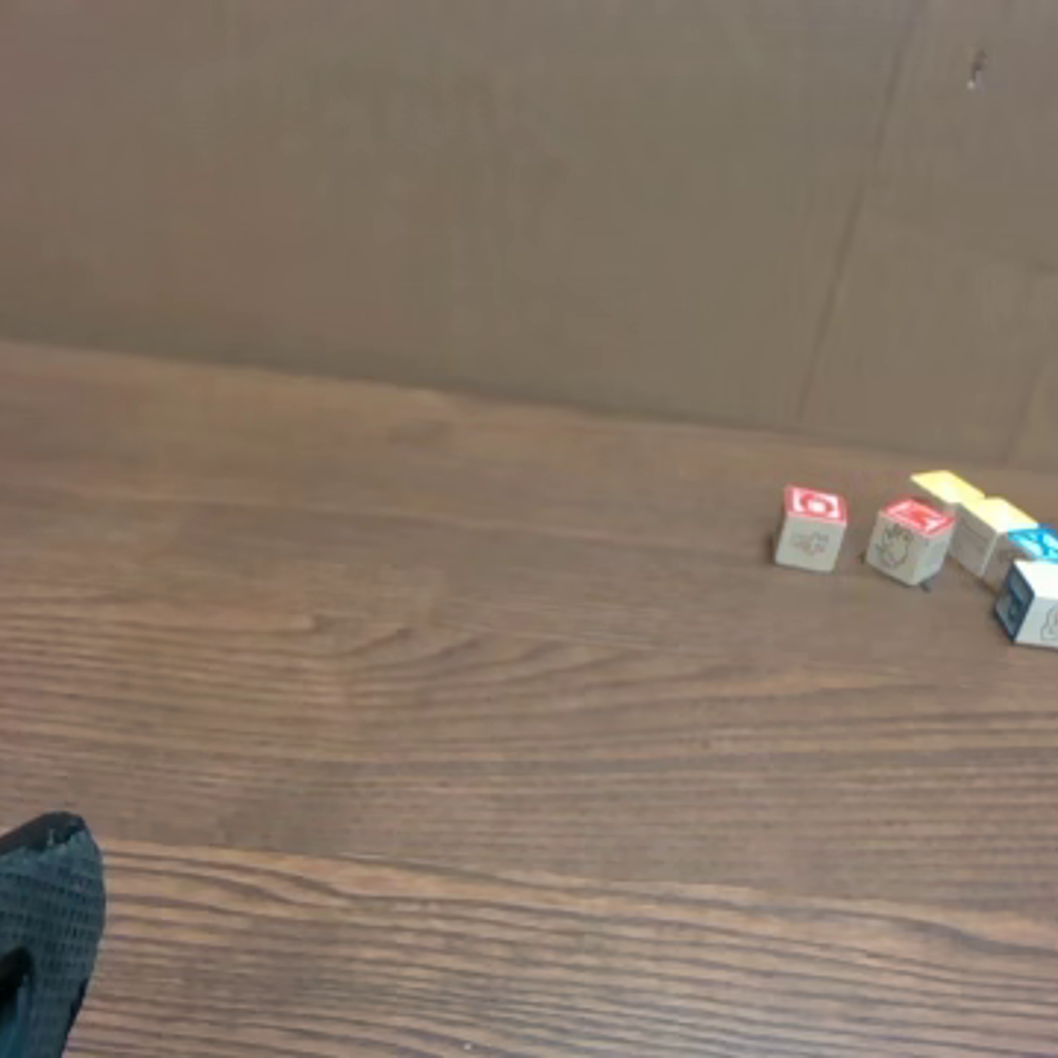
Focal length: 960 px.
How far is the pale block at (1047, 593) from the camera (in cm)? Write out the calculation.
Real size ≈ 3.7 cm
Edge pixels: (1040, 644), (1052, 566)
Size in pixels = √((1052 - 1040)² + (644 - 566)²) = 79 px
Depth = focal length × real size / size in pixels = 960 × 3.7 / 79 = 45.0 cm
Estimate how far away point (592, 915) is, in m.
0.288
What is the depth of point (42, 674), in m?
0.342
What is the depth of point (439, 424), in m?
0.571
